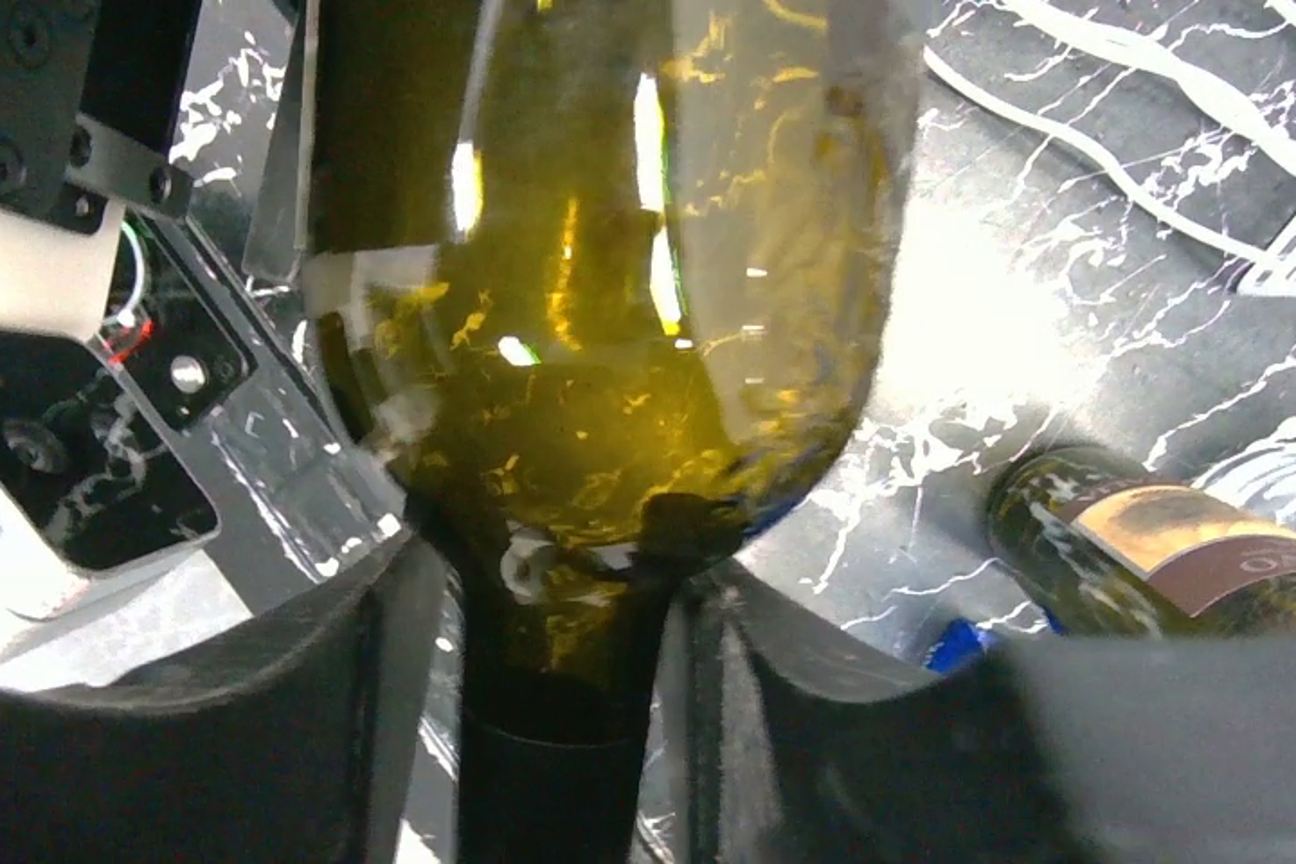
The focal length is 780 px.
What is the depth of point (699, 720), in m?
0.10
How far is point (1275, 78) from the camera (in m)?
0.31
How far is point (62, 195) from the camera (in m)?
0.12
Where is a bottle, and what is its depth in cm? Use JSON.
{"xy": [607, 193], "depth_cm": 8.4}
